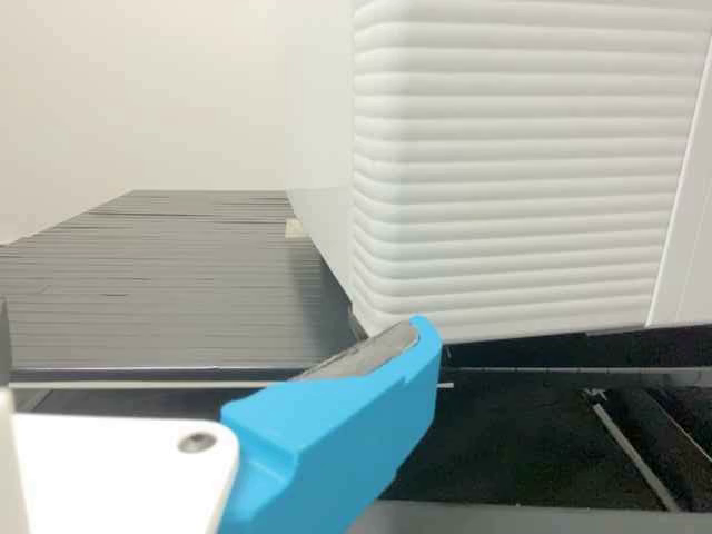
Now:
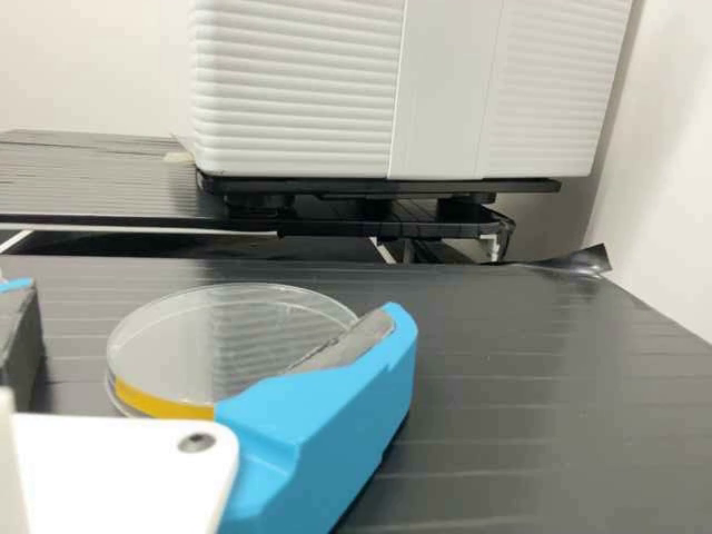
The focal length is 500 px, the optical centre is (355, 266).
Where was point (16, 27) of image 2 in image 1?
[130, 85]
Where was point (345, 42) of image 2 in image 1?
[601, 140]
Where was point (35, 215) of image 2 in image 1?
[145, 372]
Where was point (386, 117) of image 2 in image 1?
[655, 243]
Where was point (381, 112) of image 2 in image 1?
[647, 237]
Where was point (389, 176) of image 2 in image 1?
[650, 324]
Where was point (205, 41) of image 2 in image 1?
[384, 163]
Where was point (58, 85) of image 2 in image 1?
[173, 141]
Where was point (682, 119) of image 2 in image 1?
out of view
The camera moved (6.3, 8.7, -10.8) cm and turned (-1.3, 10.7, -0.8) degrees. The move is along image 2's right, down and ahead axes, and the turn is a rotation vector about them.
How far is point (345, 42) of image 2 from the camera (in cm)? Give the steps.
Match in image 1: (601, 140)
Lens distortion: small
Corrected for the turn = (601, 140) rotated by (1.3, -10.7, 0.8) degrees = (496, 140)
Disparity in x = 496 - 345 = 151 px
Pixels from centre = 496 - 355 = 141 px
Depth = (focal length * move right - pixels from centre * move ahead) / disparity = (500 * 6.3 - 141 * (-10.8)) / 151 = (3150 - (-1522.8)) / 151 = 4672.8 / 151 = 30.9 cm
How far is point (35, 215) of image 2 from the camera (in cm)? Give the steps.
Match in image 1: (145, 372)
Lens distortion: small
Corrected for the turn = (145, 372) rotated by (1.3, -10.7, 0.8) degrees = (24, 367)
Disparity in y = 367 - 215 = 152 px
Pixels from centre = 367 - 266 = 101 px
Depth = (focal length * move down - pixels from centre * move ahead) / disparity = (500 * 8.7 - 101 * (-10.8)) / 152 = (4350 - (-1090.8)) / 152 = 5440.8 / 152 = 35.8 cm
